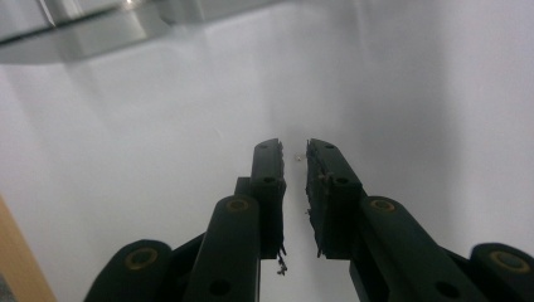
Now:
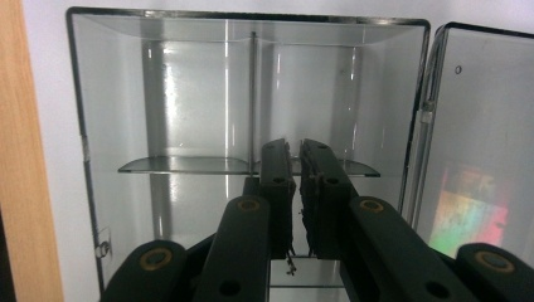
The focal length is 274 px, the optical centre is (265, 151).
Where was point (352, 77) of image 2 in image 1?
out of view
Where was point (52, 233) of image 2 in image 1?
out of view
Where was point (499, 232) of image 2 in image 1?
out of view
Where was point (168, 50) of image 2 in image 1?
out of view
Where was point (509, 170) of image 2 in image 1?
out of view
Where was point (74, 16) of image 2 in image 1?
out of view
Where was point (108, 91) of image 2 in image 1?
out of view
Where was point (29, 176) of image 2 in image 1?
out of view
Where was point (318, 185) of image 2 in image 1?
on the gripper
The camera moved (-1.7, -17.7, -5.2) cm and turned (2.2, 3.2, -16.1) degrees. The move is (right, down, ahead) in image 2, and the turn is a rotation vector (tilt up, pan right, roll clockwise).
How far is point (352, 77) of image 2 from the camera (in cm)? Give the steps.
In image 1: out of view, so can't triangulate
Estimated depth ~ 13.6 cm
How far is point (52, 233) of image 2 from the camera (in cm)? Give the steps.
In image 1: out of view, so can't triangulate
Estimated depth ~ 17.6 cm
